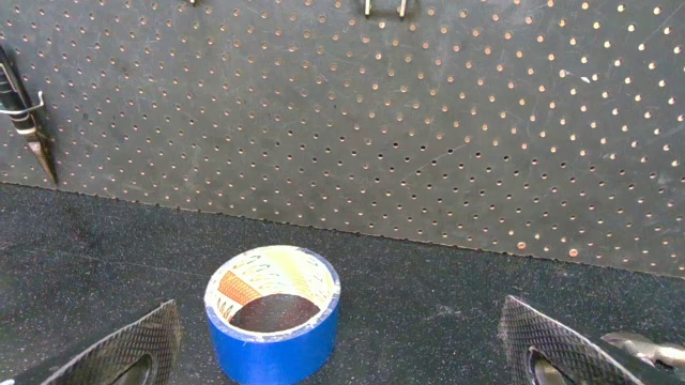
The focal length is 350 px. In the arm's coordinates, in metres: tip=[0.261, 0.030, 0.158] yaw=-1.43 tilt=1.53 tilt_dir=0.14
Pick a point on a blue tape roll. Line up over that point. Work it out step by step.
Blue tape roll: at (272, 314)
Spot straight below the gripper: below the image
Error right in the image ~ -0.047 m
Error up in the image ~ 0.121 m
Image right, in the arm's axes = (cos(yaw), sin(yaw)) = (cos(-1.43), sin(-1.43)) = (0.140, -0.990)
Image up, in the arm's axes = (-sin(yaw), cos(yaw)) = (0.990, 0.140)
Move = error right * image right + error up * image up = -0.047 * (0.140, -0.990) + 0.121 * (0.990, 0.140) = (0.113, 0.063) m
New position = tip + move = (0.261, 0.030) + (0.113, 0.063) = (0.374, 0.093) m
Length of the move = sqrt(0.113**2 + 0.063**2) = 0.129 m
Lined up before moving (within 0.02 m)? 0.129 >= 0.02, so no
